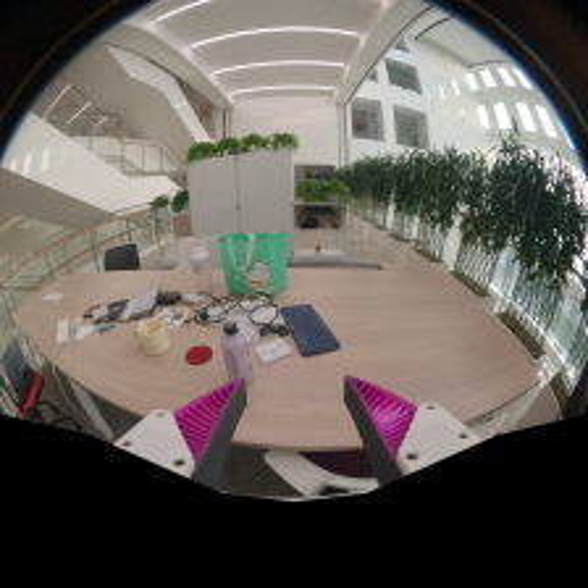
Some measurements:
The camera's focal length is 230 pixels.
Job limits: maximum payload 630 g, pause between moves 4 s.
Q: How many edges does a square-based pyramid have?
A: Eight edges
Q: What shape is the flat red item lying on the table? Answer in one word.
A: Round
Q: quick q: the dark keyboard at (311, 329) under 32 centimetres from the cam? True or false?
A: False
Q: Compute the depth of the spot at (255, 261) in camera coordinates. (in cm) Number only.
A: 92.1
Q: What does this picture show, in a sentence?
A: It shows a gripper's view of a cluttered wooden table in a bright building with plenty of greenery.
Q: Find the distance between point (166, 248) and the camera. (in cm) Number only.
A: 370.4
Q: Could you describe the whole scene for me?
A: A light wooden table stands in a bright, modern indoor space with white walls, a staircase and rows of leafy plants. On the table are a green bag, a bottle, a mug, a keyboard and a tangle of cables among other small items. Two magenta and dark gripper fingers reach in from the bottom.
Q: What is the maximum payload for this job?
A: The maximum payload is 630 g.
